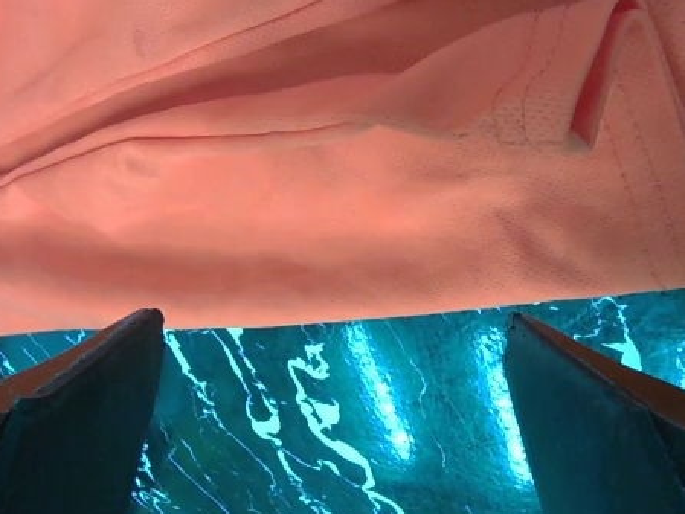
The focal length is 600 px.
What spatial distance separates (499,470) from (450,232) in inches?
4.83

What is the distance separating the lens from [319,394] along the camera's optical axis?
268mm

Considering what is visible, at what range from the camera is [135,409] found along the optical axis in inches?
5.06

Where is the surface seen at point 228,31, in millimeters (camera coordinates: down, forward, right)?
(-62, 162, -31)

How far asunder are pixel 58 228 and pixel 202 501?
23.4 cm

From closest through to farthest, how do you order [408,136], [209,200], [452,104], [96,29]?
[452,104] → [408,136] → [96,29] → [209,200]

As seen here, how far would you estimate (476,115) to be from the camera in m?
0.115

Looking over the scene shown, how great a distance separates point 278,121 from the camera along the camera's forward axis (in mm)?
161

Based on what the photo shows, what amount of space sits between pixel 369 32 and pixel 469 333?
0.107 m

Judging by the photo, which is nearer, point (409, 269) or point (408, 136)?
point (408, 136)

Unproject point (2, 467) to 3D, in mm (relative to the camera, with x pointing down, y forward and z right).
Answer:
(28, 78, -45)

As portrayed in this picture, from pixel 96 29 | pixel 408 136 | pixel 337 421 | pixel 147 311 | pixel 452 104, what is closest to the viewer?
pixel 452 104

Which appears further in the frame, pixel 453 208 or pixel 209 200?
pixel 209 200

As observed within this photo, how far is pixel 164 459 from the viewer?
391 millimetres

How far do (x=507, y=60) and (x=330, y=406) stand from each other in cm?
19.0

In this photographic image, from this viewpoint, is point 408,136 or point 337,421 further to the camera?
point 337,421

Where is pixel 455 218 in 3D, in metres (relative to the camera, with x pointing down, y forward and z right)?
(-0.011, 0.171, 0.032)

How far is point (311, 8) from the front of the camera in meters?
0.149

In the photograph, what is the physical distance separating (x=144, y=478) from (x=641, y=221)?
0.390 meters

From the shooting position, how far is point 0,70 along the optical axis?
216 millimetres

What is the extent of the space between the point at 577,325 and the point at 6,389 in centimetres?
15.5

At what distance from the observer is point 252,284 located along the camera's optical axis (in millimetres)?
221

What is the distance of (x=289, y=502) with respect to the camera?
349mm
